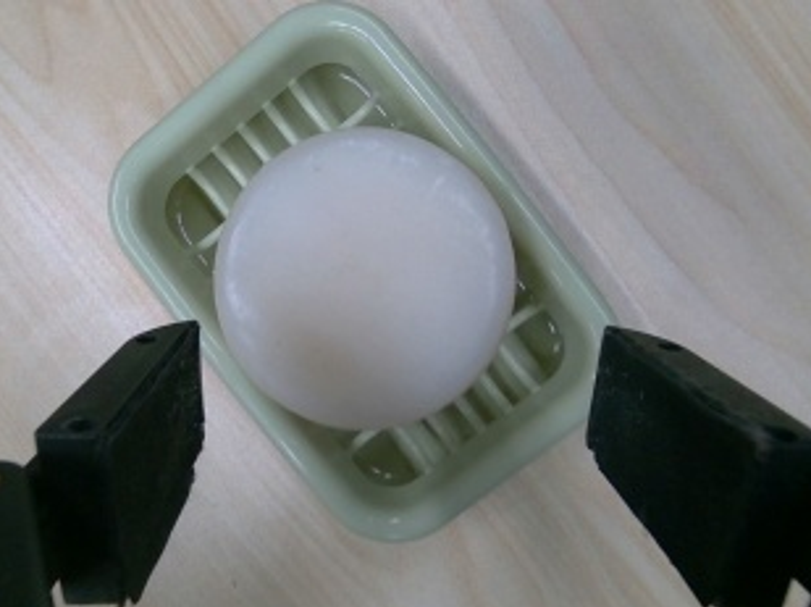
In the comparison between the pale green slatted soap dish and the round white soap, the closer to the camera is the round white soap.
The true width of the round white soap is 61 mm.
The 3D distance between the pale green slatted soap dish @ (158, 158) and the round white soap @ (366, 271) comes to 62 mm.
